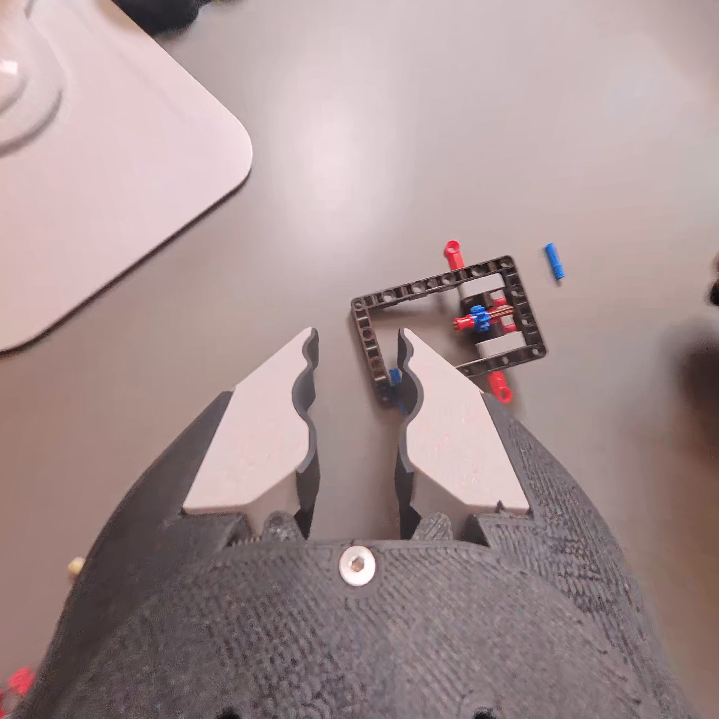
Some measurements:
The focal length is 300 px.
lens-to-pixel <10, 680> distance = 10.6 centimeters
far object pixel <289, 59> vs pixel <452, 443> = pixel <289, 59>
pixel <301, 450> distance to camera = 7.5 centimeters
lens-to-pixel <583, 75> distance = 24.3 centimeters
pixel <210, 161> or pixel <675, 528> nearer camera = pixel <210, 161>
